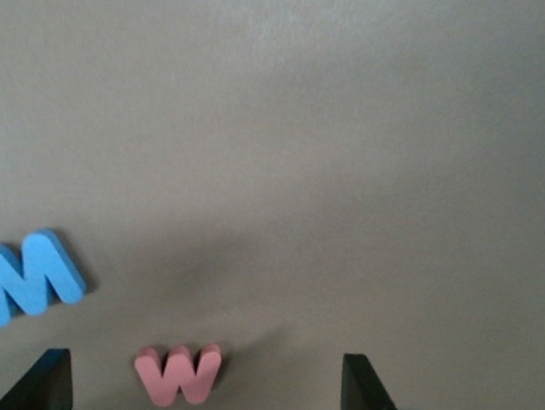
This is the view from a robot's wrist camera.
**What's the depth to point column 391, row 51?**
19.1 cm.

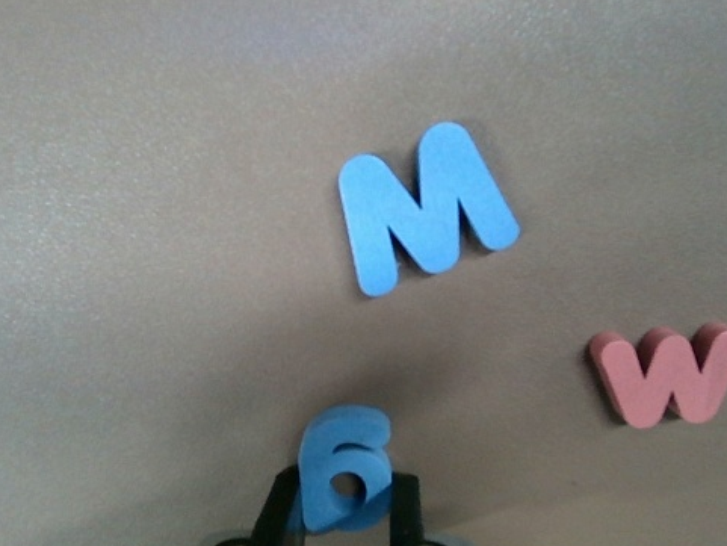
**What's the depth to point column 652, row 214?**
13.9 cm.

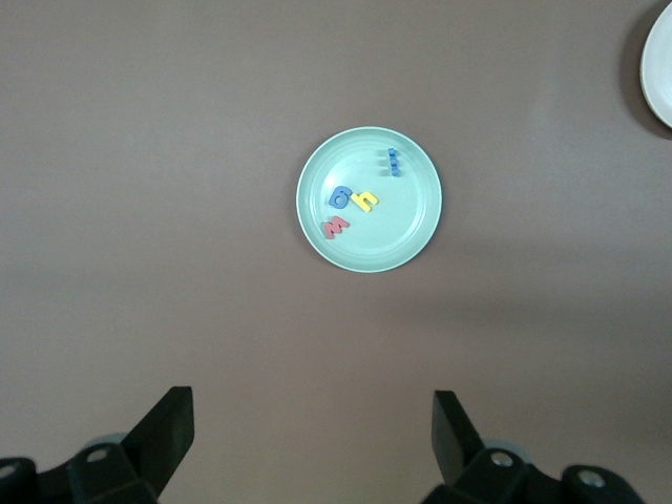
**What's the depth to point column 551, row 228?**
58.4 cm.

